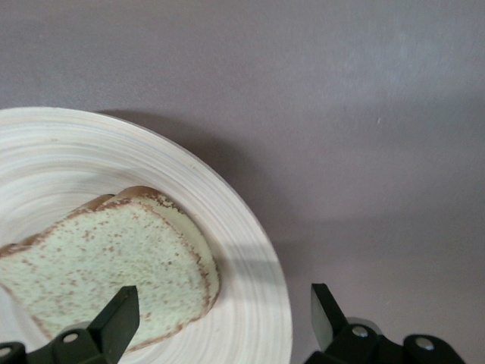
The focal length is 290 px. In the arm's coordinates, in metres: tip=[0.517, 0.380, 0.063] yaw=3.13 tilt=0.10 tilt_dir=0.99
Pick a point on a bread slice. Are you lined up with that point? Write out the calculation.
Bread slice: pixel (132, 238)
Spot straight below the gripper: (230, 263)
Gap right in the picture ≈ -0.060 m
Gap up in the picture ≈ 0.020 m
Picture right, in the arm's axes = (cos(yaw), sin(yaw)) = (cos(3.13), sin(3.13)) = (-1.000, 0.012)
Picture up, in the arm's axes = (-sin(yaw), cos(yaw)) = (-0.012, -1.000)
Move = gap right × picture right + gap up × picture up = -0.060 × (-1.000, 0.012) + 0.020 × (-0.012, -1.000) = (0.060, -0.021) m
Goal = tip + move = (0.517, 0.380) + (0.060, -0.021) = (0.577, 0.359) m
Distance to move = √(0.060² + (-0.021)²) = 0.064 m
Lined up (within 0.02 m)? 0.064 ≥ 0.02, so no
